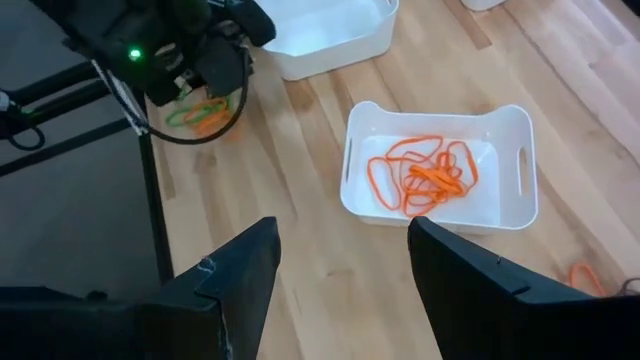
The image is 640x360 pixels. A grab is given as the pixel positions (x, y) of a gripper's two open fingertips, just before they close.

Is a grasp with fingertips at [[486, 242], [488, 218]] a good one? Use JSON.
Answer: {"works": true}

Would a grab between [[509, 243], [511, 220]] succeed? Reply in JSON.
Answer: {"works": false, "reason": "blocked"}

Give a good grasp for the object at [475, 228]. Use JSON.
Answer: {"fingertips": [[477, 237], [478, 215]]}

